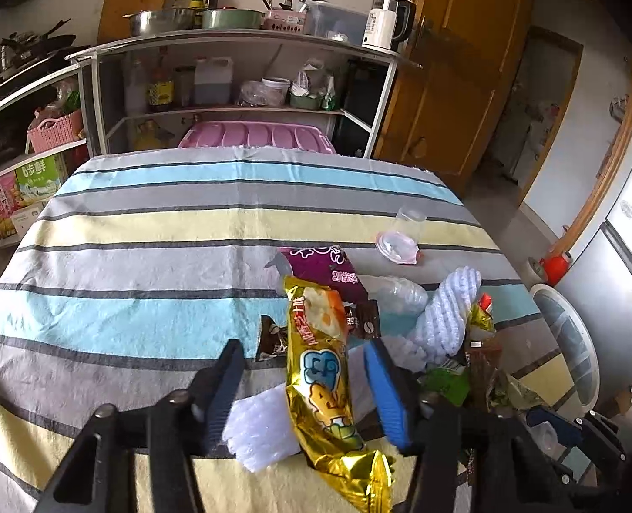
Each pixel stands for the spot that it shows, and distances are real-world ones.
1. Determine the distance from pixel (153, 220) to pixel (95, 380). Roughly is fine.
Roughly 153 millimetres.
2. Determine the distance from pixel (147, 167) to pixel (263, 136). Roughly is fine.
Roughly 690 millimetres.
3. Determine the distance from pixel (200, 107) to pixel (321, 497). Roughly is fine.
Roughly 1192 millimetres.
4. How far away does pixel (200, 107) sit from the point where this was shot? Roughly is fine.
Roughly 902 millimetres.
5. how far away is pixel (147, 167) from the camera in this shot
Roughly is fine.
Roughly 276 millimetres.
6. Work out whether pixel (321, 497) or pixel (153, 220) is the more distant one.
Pixel (153, 220).
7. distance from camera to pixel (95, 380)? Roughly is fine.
Roughly 105 millimetres.
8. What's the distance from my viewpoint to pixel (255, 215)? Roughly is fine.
Roughly 242 millimetres.
